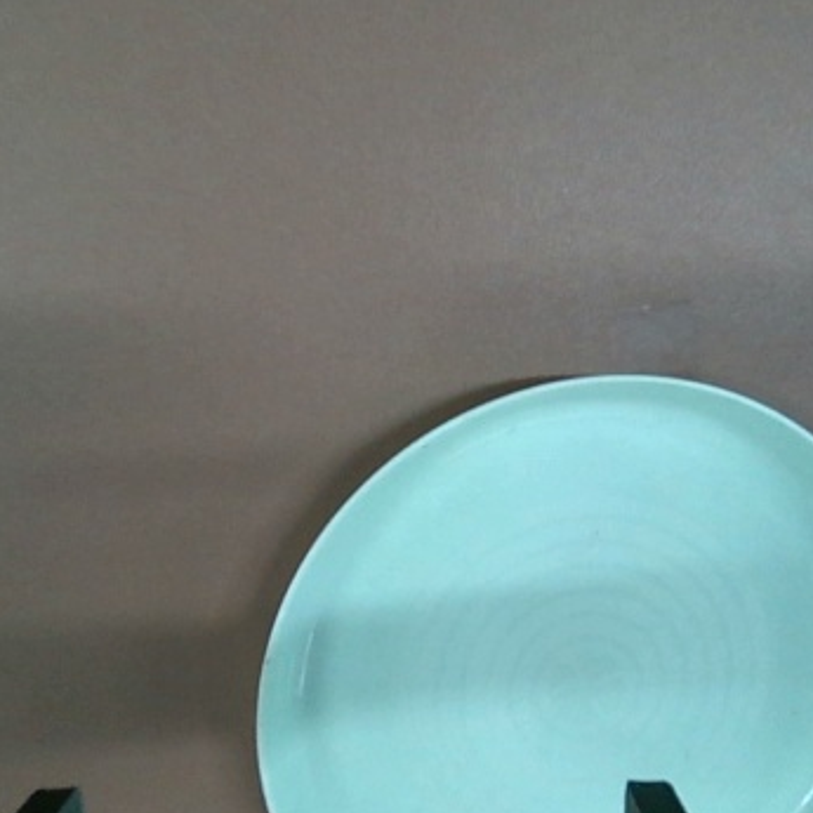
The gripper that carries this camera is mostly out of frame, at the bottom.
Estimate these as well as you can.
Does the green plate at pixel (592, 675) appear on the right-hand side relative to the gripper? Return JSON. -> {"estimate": true}
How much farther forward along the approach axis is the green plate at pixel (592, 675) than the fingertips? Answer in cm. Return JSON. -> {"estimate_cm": 9.6}
